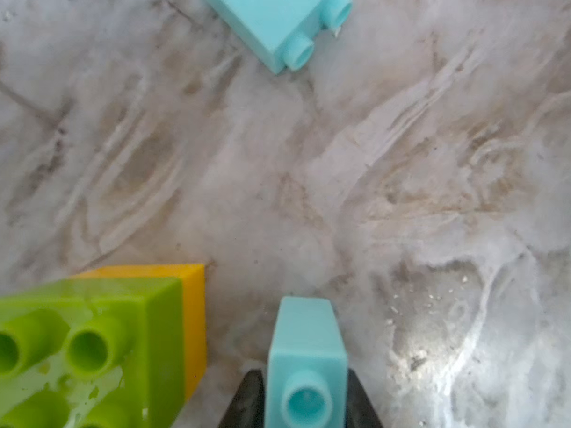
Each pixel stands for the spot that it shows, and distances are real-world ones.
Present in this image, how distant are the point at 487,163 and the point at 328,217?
2.10 inches

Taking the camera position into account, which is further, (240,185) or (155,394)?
(240,185)

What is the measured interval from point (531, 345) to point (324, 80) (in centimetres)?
10.3

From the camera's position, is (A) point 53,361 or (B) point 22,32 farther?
(B) point 22,32

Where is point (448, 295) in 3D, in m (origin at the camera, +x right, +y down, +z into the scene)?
(0.052, 0.024, 0.098)

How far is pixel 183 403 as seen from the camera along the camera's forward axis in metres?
0.081

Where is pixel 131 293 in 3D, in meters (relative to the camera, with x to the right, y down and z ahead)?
(-0.032, 0.016, 0.068)

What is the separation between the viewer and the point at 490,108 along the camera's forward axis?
9.5 cm

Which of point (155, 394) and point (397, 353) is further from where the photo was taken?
point (397, 353)

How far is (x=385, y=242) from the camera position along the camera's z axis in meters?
0.098

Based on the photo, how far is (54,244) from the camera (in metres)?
0.104

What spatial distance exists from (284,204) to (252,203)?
0.033 ft

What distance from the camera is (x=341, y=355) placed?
0.063 m

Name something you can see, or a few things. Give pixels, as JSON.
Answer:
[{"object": "narrow light blue brick", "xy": [307, 337]}]

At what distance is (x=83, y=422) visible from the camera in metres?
0.060

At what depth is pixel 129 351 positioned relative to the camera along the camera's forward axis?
0.207 ft

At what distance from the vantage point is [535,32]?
0.308ft

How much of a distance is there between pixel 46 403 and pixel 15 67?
3.75 inches
